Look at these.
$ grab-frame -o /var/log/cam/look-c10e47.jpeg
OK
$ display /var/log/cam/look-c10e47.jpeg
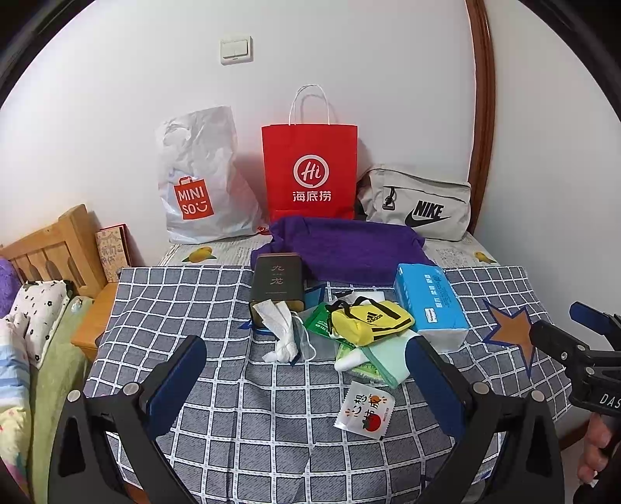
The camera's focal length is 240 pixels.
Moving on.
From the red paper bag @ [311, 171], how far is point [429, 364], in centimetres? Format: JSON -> {"estimate_cm": 53.8}
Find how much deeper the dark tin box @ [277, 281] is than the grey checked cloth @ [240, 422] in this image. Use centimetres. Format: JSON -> {"estimate_cm": 12.4}
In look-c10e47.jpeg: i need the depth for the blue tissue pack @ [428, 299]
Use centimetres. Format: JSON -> {"estimate_cm": 32.2}
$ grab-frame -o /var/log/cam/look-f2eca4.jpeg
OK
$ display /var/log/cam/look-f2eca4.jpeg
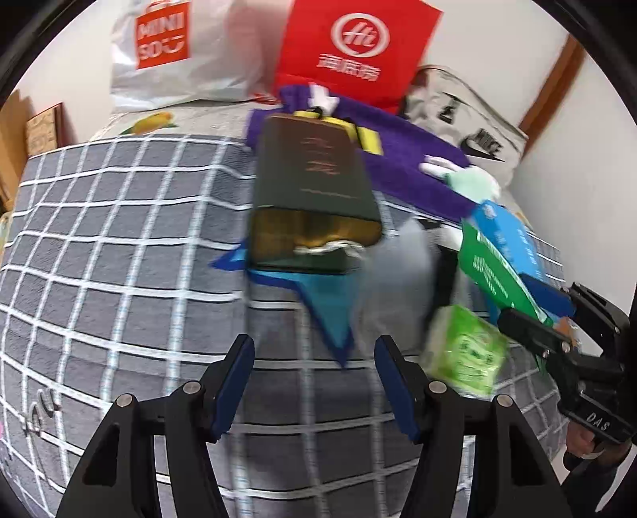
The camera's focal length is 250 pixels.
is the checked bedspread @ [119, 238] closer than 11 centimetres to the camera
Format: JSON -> {"estimate": false}
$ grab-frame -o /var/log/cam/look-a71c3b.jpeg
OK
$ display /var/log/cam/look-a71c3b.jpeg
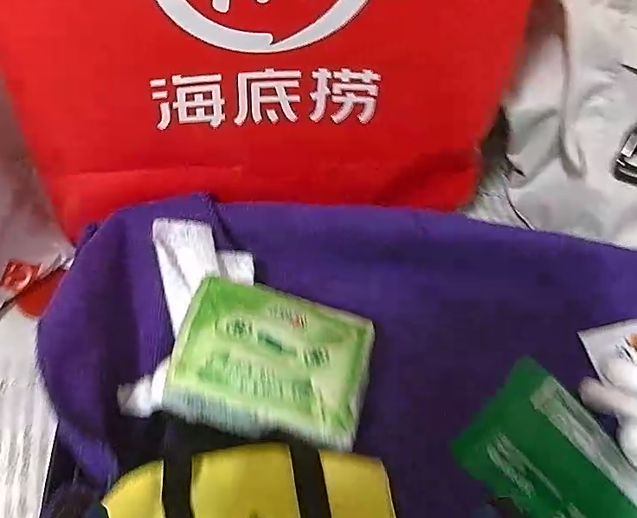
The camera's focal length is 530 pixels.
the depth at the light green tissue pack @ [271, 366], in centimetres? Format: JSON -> {"estimate_cm": 19.2}
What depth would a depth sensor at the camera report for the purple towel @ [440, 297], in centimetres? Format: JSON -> {"estimate_cm": 26.6}
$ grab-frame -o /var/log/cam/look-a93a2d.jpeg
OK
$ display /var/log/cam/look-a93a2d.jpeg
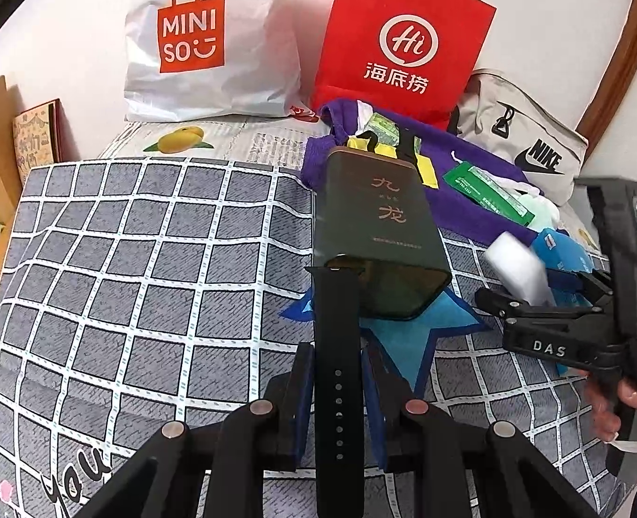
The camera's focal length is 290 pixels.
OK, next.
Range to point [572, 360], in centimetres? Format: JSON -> {"estimate_cm": 10.8}
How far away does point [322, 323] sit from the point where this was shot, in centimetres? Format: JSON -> {"estimate_cm": 13.0}
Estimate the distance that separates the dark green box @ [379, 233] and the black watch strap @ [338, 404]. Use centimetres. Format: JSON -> {"estimate_cm": 9.7}
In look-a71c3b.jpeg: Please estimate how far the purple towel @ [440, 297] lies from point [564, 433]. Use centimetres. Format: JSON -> {"estimate_cm": 9.4}
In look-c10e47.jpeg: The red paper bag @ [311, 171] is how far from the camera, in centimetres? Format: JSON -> {"estimate_cm": 54.3}
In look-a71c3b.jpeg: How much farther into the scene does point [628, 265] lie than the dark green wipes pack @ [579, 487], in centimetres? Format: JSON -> {"estimate_cm": 7.9}
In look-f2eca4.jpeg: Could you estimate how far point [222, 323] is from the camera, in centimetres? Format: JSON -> {"estimate_cm": 13.6}
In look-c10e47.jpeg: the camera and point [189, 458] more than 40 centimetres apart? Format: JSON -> {"estimate": false}
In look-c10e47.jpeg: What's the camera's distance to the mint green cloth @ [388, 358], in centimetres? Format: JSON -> {"estimate_cm": 25.3}
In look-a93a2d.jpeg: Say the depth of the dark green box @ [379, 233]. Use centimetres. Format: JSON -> {"estimate_cm": 16.5}
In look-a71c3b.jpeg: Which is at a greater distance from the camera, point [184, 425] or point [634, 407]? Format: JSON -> {"estimate": "point [634, 407]"}
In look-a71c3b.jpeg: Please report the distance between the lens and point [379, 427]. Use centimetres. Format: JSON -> {"estimate_cm": 21.7}
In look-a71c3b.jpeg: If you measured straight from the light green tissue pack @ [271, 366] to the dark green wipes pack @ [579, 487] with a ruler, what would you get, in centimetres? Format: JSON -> {"estimate_cm": 13.8}
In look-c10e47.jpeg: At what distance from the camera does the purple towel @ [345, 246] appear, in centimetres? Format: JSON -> {"estimate_cm": 54.8}
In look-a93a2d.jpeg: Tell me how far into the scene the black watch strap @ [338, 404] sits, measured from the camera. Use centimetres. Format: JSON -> {"estimate_cm": 10.9}
